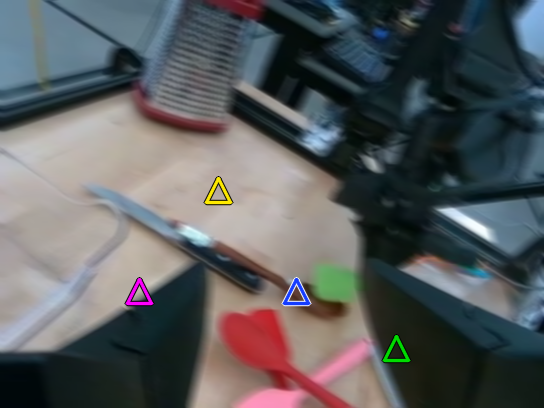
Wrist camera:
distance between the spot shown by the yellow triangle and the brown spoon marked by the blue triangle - 177 millimetres
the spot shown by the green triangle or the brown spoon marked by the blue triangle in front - The spot shown by the green triangle
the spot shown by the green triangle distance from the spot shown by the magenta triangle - 295 millimetres
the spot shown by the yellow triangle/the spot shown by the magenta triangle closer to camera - The spot shown by the magenta triangle
